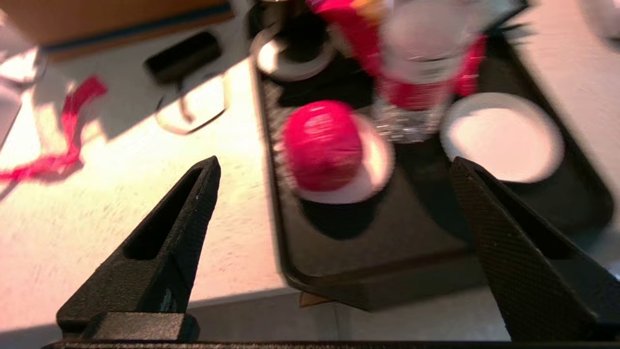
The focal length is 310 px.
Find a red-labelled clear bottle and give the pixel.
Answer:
[416, 73]

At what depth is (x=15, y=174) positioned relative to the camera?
36.5 centimetres

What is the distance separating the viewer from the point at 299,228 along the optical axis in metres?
0.307

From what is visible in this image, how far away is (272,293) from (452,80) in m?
0.245

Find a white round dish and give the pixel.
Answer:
[502,135]

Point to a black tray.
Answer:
(339, 276)

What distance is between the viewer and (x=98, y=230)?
331mm

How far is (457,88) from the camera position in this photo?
327mm

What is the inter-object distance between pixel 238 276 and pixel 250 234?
42 mm

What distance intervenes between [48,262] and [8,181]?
0.130 m

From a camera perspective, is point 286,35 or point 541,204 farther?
point 286,35

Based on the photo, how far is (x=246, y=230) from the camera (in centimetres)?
32.2

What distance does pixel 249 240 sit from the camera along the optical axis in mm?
317

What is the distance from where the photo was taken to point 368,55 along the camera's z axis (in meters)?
0.335

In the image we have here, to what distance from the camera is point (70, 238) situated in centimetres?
32.8

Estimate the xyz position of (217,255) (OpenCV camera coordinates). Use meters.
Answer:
(-0.094, 0.080, 0.312)

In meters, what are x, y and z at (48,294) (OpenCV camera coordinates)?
(-0.260, 0.117, 0.303)

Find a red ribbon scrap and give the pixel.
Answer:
(69,128)

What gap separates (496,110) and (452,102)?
0.045m
